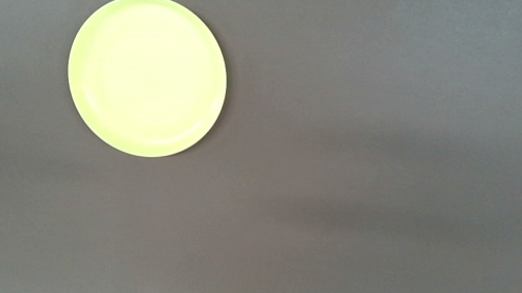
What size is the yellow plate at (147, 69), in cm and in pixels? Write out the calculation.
Physical size: about 18.6 cm
Edges: (88, 18), (204, 133)
Size in the image = sqrt((204 - 88)^2 + (133 - 18)^2) = 163 px
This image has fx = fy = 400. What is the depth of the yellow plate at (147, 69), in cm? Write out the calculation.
Distance = focal length * physical size / size in the image = 400 * 18.6 / 163 = 45.6 cm
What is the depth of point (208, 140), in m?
0.511
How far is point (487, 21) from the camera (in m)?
0.451
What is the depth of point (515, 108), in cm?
48.4
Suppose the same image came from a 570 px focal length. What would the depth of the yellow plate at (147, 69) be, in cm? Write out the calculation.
Distance = focal length * physical size / size in the image = 570 * 18.6 / 163 = 65.0 cm
